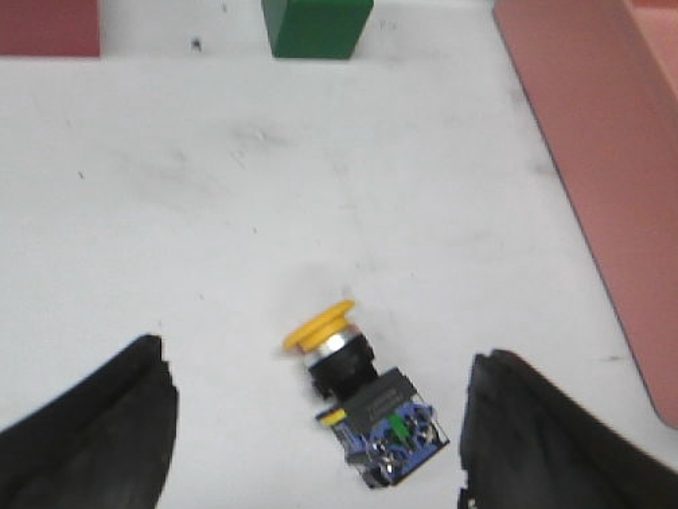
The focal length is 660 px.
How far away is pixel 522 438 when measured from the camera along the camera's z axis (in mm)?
96

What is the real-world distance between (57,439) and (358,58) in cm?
35.5

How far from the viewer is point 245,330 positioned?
309 mm

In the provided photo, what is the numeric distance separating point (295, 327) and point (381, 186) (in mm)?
98

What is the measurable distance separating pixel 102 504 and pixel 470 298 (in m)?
0.280

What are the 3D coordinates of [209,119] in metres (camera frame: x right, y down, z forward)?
(-0.070, -0.073, 0.352)

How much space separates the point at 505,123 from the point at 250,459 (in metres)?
0.253

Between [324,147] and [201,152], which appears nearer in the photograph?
[201,152]

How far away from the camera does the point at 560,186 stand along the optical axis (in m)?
0.397

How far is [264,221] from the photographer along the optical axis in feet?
1.100

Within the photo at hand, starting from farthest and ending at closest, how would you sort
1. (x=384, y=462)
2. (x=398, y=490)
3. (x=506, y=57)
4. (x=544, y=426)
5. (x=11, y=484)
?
(x=506, y=57) → (x=398, y=490) → (x=384, y=462) → (x=544, y=426) → (x=11, y=484)

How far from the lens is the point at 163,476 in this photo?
4.29 inches

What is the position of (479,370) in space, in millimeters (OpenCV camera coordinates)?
(24, 20, 113)

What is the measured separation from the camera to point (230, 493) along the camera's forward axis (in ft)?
0.909

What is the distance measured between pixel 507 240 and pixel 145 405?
30.0cm

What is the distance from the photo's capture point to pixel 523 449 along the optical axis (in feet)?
0.314

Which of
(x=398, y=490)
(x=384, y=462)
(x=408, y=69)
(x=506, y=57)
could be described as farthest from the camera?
(x=506, y=57)

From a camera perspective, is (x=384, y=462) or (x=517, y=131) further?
(x=517, y=131)

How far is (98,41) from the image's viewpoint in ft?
1.107

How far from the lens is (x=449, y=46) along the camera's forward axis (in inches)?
16.82

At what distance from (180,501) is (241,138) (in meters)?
0.182

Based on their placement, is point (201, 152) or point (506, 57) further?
point (506, 57)

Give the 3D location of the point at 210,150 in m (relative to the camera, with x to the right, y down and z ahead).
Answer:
(-0.067, -0.055, 0.344)
